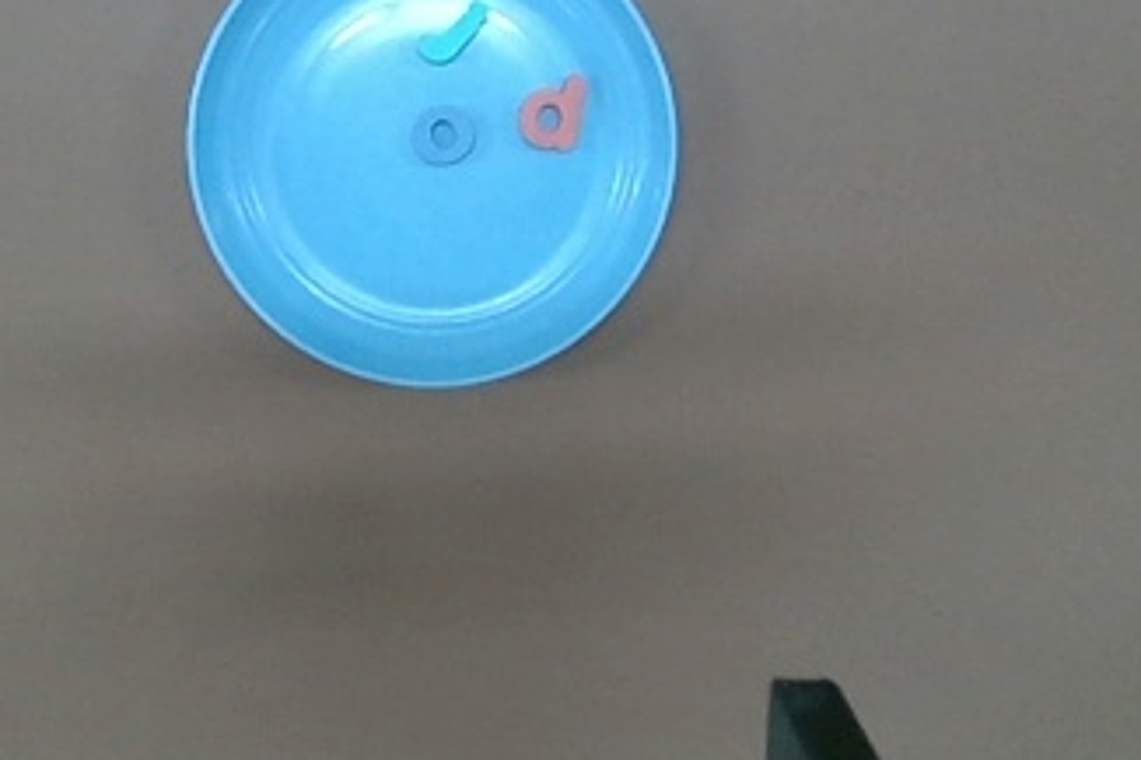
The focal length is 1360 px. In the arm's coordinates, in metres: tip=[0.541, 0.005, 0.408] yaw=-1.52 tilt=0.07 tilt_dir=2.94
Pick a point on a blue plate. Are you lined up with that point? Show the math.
Blue plate: pixel (435, 138)
Where the gripper would land: (451, 197)
Offset right in the image: about -0.006 m
Offset up in the image: about 0.024 m
Image right, in the arm's axes = (cos(yaw), sin(yaw)) = (cos(-1.52), sin(-1.52)) = (0.051, -0.999)
Image up, in the arm's axes = (-sin(yaw), cos(yaw)) = (0.999, 0.051)
Move = offset right * image right + offset up * image up = -0.006 * (0.051, -0.999) + 0.024 * (0.999, 0.051) = (0.024, 0.007) m
Target = tip + move = (0.541, 0.005) + (0.024, 0.007) = (0.565, 0.012) m
Length of the move = sqrt(0.024^2 + 0.007^2) = 0.025 m
Lined up (within 0.02 m)? 0.025 >= 0.02, so no
